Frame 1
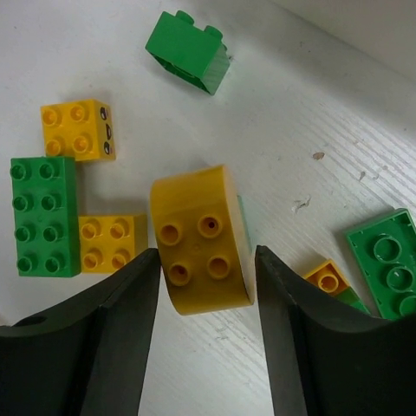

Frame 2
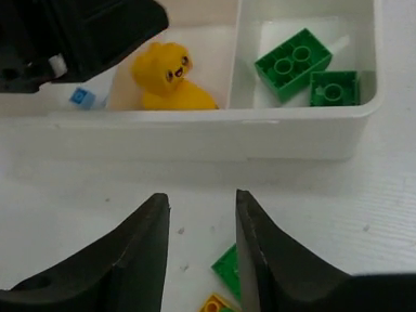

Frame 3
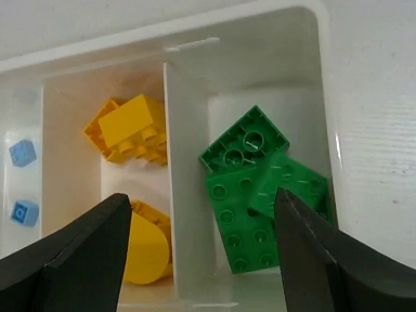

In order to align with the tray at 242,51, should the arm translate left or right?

right

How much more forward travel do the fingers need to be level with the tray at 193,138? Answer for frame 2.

approx. 0.101 m

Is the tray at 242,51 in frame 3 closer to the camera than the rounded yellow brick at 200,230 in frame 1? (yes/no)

no

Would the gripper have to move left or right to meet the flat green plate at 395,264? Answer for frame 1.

right

